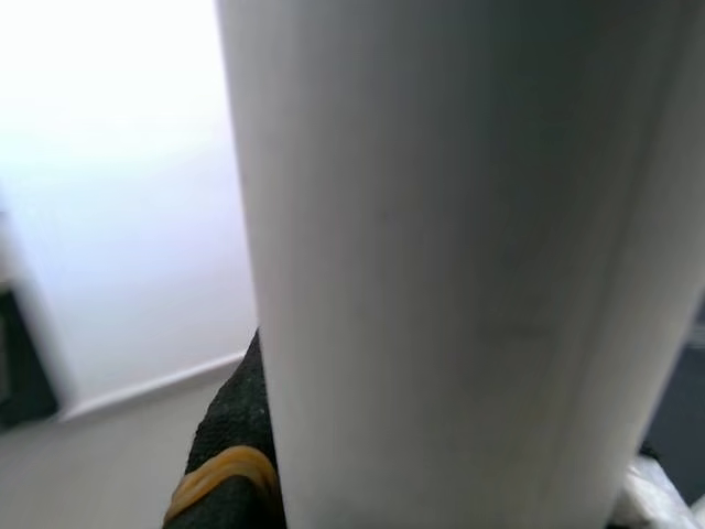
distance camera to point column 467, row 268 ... 51mm
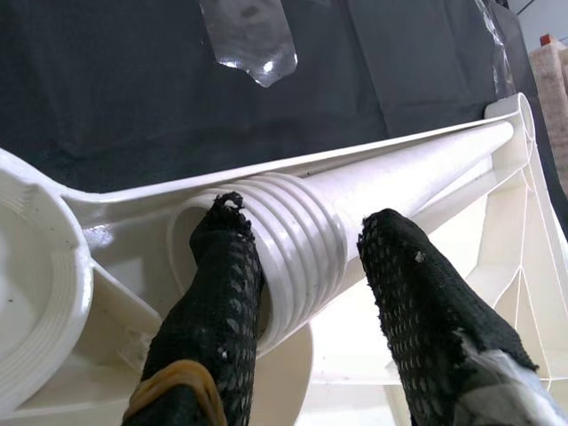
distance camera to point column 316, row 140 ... 184mm
